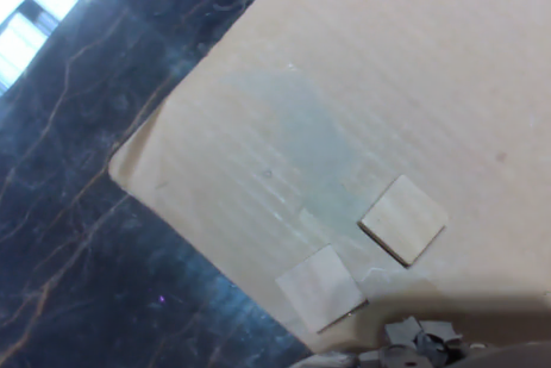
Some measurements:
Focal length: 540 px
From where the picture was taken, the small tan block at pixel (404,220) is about twenty-four centimetres away.
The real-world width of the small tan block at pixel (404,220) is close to three centimetres.
